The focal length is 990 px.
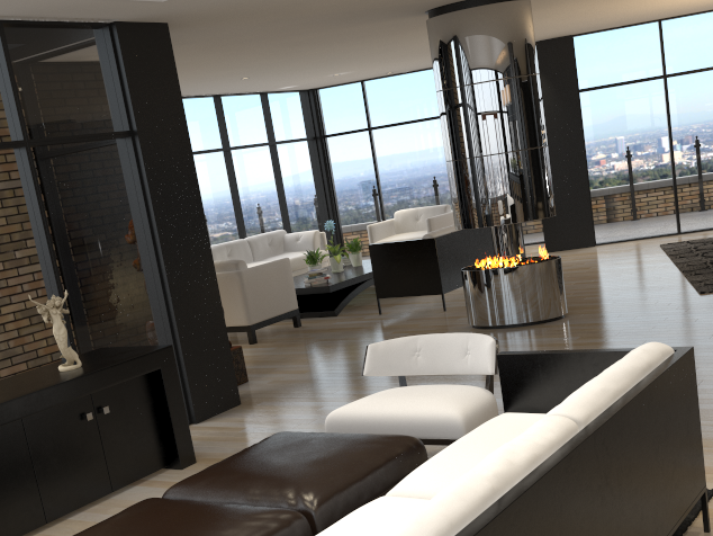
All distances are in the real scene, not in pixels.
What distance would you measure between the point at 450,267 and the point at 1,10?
18.1 feet

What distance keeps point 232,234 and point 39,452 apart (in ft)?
27.8

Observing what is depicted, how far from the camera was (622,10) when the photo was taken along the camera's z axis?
11.1 metres

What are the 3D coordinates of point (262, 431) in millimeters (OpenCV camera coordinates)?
(-617, 1072, 6453)

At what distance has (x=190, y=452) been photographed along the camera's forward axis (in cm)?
593

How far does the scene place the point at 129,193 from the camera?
22.2 ft

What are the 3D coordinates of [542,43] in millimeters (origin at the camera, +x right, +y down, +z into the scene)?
(2407, -2876, 13139)

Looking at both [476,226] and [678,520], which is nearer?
[678,520]

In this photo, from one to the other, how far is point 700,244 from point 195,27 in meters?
6.90

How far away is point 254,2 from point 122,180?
58.0 inches

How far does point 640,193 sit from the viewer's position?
1323 centimetres

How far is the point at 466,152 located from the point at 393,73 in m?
6.45

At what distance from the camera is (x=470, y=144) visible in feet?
27.9

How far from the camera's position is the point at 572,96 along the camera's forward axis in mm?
13138

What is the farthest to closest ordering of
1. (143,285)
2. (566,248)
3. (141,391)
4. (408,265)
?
1. (566,248)
2. (408,265)
3. (143,285)
4. (141,391)

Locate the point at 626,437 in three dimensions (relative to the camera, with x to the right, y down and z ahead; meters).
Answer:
(0.86, 0.53, 3.09)

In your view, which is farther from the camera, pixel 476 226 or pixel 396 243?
pixel 396 243

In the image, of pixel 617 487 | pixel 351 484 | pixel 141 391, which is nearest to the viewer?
pixel 617 487

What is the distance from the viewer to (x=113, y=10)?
248 inches

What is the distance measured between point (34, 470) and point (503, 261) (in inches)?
187

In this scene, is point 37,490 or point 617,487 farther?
point 37,490

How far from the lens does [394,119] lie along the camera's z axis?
49.2ft

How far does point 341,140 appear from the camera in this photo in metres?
15.2
